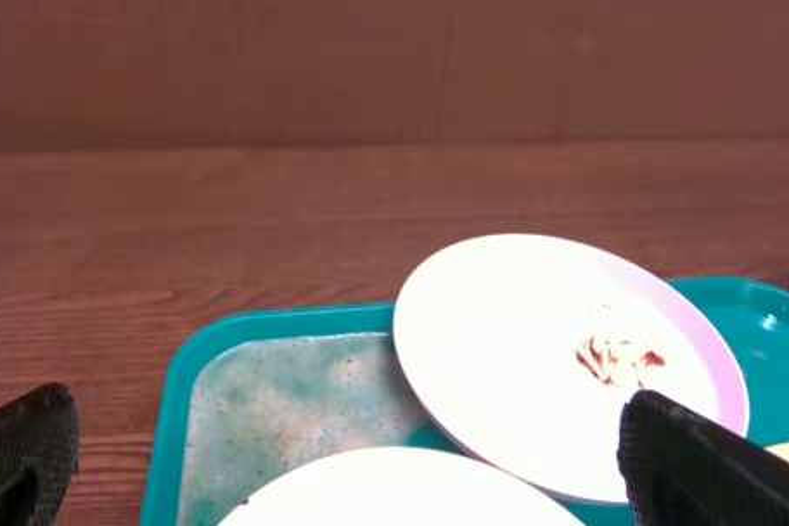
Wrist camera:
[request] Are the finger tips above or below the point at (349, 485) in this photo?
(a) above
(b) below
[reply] a
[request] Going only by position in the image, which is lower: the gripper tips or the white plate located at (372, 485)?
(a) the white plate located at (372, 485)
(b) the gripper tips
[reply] a
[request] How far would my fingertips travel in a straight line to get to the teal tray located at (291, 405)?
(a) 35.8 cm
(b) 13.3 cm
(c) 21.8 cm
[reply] c
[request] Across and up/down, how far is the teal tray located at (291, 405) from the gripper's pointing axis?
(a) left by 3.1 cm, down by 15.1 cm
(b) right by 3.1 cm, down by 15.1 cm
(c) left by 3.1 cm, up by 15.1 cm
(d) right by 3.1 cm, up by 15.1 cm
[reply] a
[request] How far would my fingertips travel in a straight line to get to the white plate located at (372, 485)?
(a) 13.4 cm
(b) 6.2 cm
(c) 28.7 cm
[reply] a
